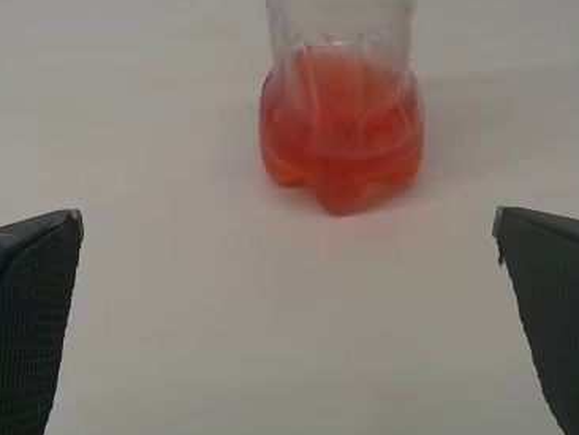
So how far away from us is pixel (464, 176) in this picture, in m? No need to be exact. 0.24 metres, roughly.
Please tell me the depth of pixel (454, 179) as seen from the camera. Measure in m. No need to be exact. Around 0.24 metres.
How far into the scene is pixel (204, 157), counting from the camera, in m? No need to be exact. About 0.26 metres.
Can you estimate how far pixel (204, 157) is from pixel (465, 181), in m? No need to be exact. Around 0.10 metres.
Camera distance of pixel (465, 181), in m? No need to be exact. It's about 0.24 metres away.
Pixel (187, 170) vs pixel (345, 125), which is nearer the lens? Pixel (345, 125) is nearer the lens.
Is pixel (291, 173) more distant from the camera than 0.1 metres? yes
